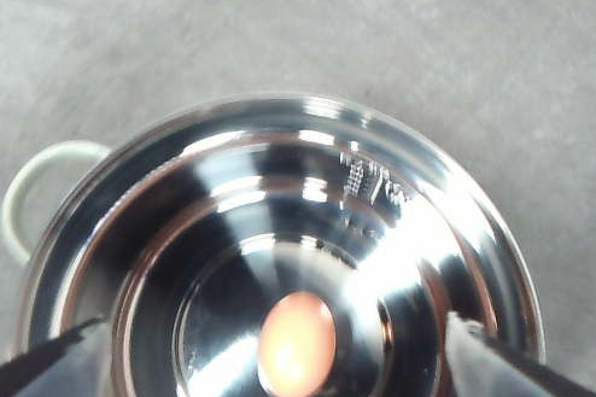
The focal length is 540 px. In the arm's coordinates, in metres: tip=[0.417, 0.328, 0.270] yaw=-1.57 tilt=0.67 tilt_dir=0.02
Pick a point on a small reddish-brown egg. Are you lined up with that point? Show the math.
Small reddish-brown egg: pixel (297, 346)
Going straight down, the gripper lands at: (291, 367)
Offset right in the picture ≈ 0.003 m
Offset up in the picture ≈ 0.012 m
Picture right, in the arm's axes = (cos(yaw), sin(yaw)) = (cos(-1.57), sin(-1.57)) = (0.001, -1.000)
Picture up, in the arm's axes = (-sin(yaw), cos(yaw)) = (1.000, 0.001)
Move = offset right × picture right + offset up × picture up = 0.003 × (0.001, -1.000) + 0.012 × (1.000, 0.001) = (0.012, -0.003) m
New position = tip + move = (0.417, 0.328) + (0.012, -0.003) = (0.429, 0.325) m
Length of the move = √(0.012² + (-0.003)²) = 0.012 m
Lined up (within 0.02 m)? 0.012 < 0.02, so yes
